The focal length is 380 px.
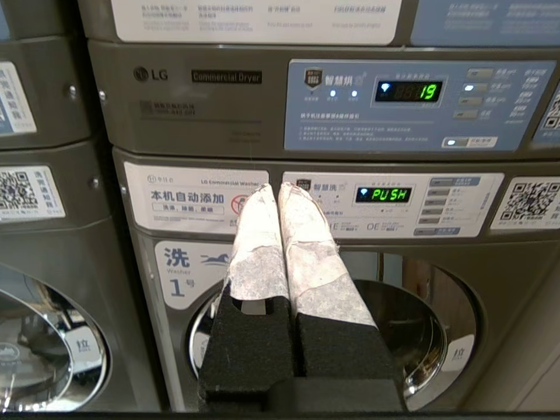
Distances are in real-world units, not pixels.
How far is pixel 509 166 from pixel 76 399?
2.991 ft

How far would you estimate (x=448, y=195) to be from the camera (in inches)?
20.32

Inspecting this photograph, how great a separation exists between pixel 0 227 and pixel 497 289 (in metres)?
0.790

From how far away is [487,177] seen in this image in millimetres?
509

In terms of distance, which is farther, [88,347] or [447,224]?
[88,347]

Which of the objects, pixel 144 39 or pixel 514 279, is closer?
pixel 144 39

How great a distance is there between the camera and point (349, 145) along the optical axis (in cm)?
45.8

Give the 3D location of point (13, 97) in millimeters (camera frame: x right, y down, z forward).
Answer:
(-318, -135, 423)

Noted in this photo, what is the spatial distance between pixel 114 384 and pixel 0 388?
237 millimetres

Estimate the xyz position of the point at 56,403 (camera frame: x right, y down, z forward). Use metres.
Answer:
(-0.482, 0.420, 0.774)

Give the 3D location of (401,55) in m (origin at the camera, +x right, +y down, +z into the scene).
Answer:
(0.123, -0.159, 0.402)

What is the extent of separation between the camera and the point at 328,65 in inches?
15.84

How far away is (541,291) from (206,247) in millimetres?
614

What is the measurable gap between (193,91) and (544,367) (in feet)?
2.707

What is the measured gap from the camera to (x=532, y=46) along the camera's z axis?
0.413m

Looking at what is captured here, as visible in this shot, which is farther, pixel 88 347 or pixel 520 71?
pixel 88 347

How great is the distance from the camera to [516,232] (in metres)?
0.584

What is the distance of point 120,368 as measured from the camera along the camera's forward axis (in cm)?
76.4

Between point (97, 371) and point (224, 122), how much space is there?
61.7 cm

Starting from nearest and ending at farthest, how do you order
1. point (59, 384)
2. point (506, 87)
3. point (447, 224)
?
1. point (506, 87)
2. point (447, 224)
3. point (59, 384)

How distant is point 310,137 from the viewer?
0.450 meters

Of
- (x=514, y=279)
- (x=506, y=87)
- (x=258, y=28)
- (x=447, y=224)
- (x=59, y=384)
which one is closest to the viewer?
(x=258, y=28)

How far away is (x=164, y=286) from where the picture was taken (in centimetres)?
60.2
